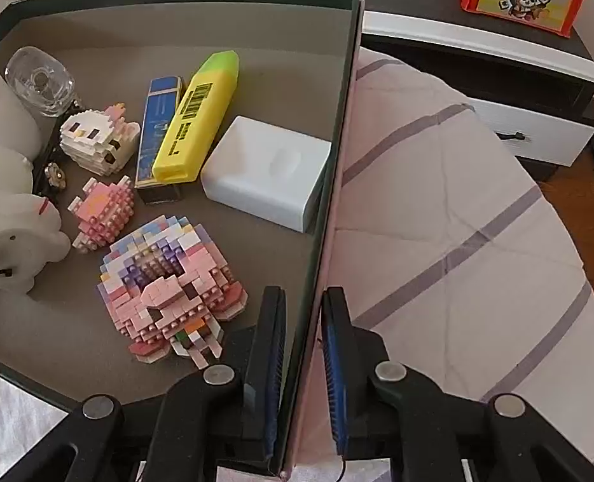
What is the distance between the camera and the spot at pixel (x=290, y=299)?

0.157 m, roughly.

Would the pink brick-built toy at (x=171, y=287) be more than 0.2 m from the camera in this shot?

No.

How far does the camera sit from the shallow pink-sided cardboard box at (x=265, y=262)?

Somewhere near 0.165 m.

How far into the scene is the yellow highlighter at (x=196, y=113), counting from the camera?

I'd estimate 0.174 m.

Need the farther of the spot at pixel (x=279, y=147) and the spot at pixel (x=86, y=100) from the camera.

The spot at pixel (x=86, y=100) is farther.

